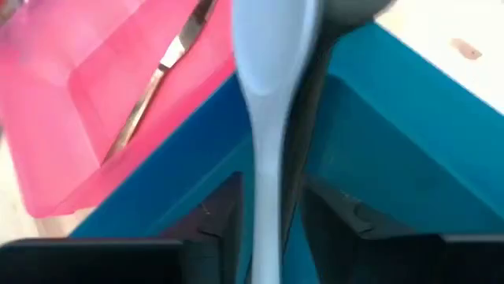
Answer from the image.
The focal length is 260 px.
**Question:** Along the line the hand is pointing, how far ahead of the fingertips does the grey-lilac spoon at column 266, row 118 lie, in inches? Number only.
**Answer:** 0.9

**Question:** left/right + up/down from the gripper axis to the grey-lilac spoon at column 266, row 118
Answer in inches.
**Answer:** left: 0.1 and up: 0.9

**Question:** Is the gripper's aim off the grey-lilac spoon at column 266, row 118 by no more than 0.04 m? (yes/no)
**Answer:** Yes.

